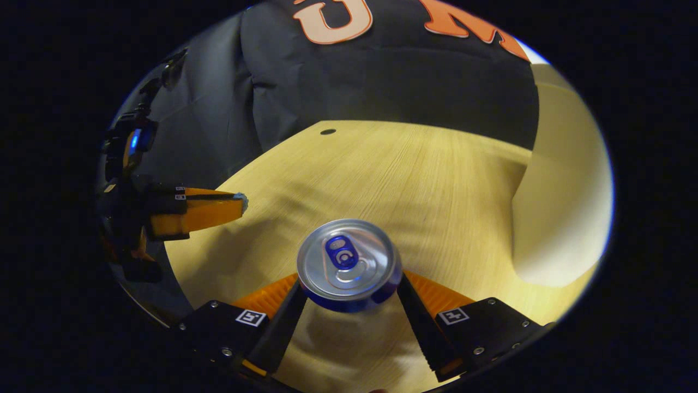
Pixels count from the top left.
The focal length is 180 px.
In this picture, how far from the camera is the point at (403, 328)? No need to be exact. Spell it out.
twelve centimetres
Say the depth of the point at (333, 113). No need to be exact. Spell it out.
sixty-five centimetres
At what distance from the camera does the point at (431, 216) appear? No need to be exact. Spell it out.
twenty-three centimetres
How far is the point at (323, 89) from me, looking through this camera? No need to be exact. Spell it out.
fifty-six centimetres
Checking: how far is the point at (426, 190) from my camera right now? No need to be exact. Spell it out.
twenty-seven centimetres
